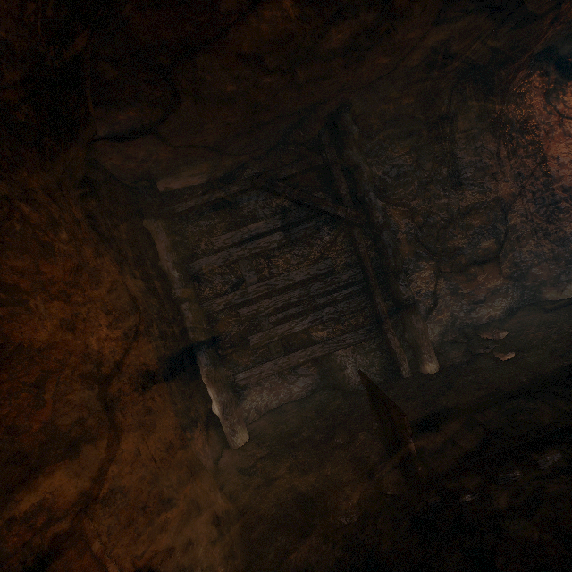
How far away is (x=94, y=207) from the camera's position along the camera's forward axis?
3.41m

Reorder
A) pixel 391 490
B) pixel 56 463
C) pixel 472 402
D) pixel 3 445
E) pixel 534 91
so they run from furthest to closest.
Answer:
1. pixel 534 91
2. pixel 472 402
3. pixel 391 490
4. pixel 56 463
5. pixel 3 445

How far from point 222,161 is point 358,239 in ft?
8.82

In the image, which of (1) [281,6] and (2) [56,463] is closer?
(2) [56,463]

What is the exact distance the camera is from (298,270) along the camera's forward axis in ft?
16.1

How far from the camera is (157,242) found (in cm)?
459

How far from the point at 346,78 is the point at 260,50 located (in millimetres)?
1365

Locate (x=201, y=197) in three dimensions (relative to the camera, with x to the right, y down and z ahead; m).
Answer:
(-1.37, -1.43, 4.63)

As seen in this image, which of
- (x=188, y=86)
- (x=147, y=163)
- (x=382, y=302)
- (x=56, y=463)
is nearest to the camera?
(x=56, y=463)

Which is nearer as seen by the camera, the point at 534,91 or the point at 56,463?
the point at 56,463

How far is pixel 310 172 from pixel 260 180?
95 cm

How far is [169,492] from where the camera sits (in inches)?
94.4

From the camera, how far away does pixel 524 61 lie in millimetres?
4703

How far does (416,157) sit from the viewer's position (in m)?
5.22

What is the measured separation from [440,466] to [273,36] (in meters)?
4.22

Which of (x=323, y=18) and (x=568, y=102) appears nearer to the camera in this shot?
(x=323, y=18)

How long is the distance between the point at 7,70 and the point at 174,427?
120 inches

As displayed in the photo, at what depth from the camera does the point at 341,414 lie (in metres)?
4.38

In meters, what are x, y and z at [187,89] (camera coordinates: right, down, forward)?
(-1.04, -2.07, 3.02)

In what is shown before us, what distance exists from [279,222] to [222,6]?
9.49 feet

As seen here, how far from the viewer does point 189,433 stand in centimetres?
389

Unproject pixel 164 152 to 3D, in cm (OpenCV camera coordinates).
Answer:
(-172, -188, 403)

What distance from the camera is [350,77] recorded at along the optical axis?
12.2 ft
